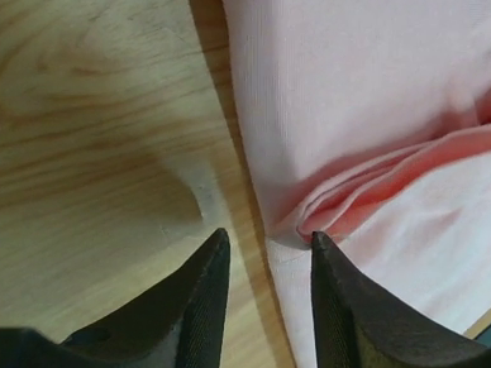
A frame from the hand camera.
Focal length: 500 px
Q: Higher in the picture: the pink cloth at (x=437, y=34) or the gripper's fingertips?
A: The pink cloth at (x=437, y=34) is higher in the picture.
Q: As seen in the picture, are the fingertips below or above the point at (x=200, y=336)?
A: In the picture, the fingertips are above the point at (x=200, y=336).
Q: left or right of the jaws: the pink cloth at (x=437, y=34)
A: From what I can see, right.
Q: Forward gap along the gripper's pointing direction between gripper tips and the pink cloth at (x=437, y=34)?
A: 4.7 cm.
